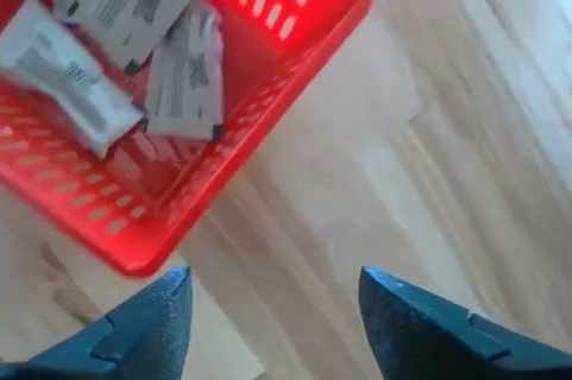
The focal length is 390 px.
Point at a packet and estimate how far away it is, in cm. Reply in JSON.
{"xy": [43, 61], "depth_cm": 15.6}
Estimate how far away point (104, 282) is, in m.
0.173
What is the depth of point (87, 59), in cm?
15.6
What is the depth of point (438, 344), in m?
0.070
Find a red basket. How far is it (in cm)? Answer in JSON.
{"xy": [127, 202], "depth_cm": 15.7}
